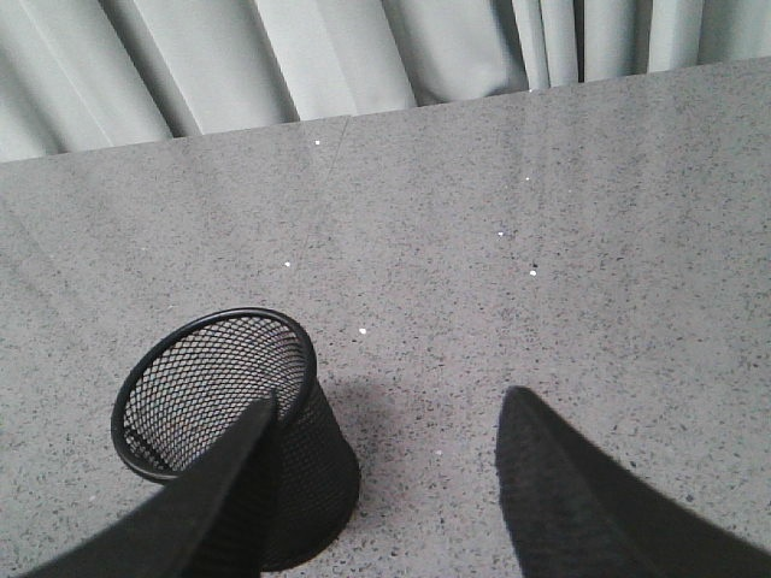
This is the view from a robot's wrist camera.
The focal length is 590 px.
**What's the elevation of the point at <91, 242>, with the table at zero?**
0 mm

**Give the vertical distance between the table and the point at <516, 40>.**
32 mm

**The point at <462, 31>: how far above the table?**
50 mm

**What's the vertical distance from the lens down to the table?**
281 mm

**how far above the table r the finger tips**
181 mm

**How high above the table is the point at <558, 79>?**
0 mm

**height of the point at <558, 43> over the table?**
35 mm

